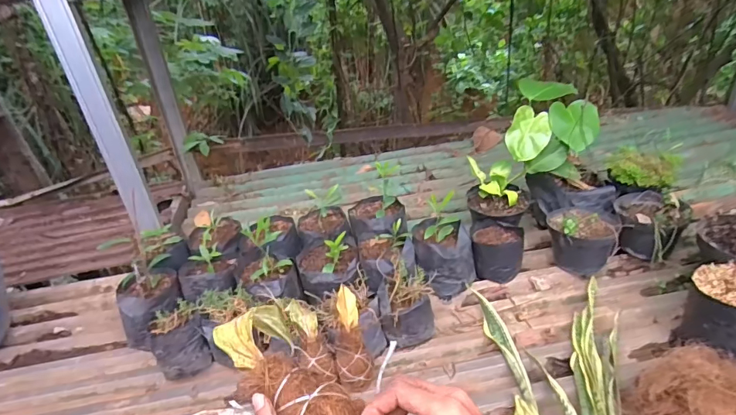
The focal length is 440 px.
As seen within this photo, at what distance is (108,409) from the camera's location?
0.946 m

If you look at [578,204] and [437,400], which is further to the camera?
[578,204]

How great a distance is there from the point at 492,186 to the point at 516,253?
0.183 meters

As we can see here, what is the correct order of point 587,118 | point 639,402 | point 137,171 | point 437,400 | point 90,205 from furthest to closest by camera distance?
1. point 90,205
2. point 137,171
3. point 587,118
4. point 639,402
5. point 437,400

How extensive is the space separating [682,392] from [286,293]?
2.496 feet

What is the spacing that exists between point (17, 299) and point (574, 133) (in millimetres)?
1571

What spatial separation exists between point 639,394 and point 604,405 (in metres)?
0.077

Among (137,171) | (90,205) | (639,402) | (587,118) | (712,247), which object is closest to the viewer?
(639,402)

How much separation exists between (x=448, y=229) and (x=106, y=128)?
91.8 centimetres

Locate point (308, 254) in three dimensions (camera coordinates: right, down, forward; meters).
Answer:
(-0.146, 0.115, 1.095)

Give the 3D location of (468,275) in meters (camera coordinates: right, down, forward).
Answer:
(0.246, 0.165, 1.083)

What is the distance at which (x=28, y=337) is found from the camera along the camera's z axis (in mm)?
1160

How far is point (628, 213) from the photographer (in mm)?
1147

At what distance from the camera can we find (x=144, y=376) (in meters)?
1.005

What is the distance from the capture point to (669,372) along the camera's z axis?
0.697 m

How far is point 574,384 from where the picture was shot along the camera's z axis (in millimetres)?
829

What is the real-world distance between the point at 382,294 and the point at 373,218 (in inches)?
9.54

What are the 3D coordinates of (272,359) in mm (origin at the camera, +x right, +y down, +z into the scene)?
(-90, 144, 421)

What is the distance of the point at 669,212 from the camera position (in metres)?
1.089

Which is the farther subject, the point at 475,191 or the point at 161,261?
the point at 475,191

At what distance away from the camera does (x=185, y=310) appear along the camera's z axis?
100.5 centimetres

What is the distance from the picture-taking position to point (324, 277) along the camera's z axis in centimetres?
104.0

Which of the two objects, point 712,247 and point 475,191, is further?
point 475,191
